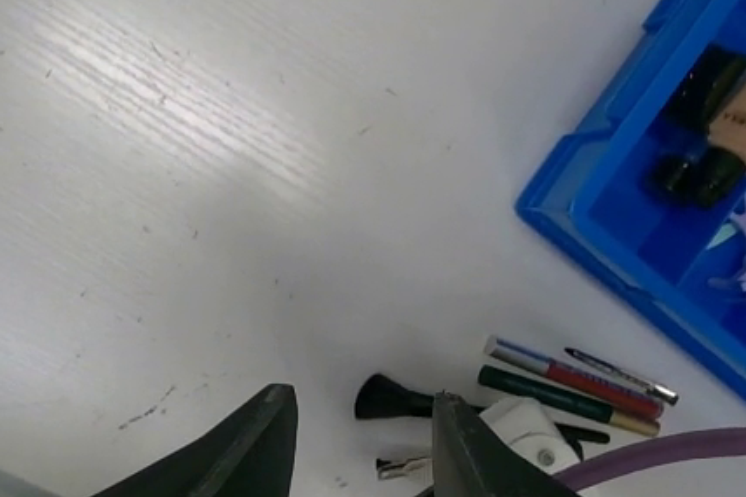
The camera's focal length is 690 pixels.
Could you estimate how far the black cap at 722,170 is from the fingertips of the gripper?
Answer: About 30.0 centimetres from the black cap at 722,170.
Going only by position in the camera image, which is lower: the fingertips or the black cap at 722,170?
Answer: The fingertips are lower in the camera image.
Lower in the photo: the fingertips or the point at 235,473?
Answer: In the photo, the point at 235,473 appears lower than the fingertips.
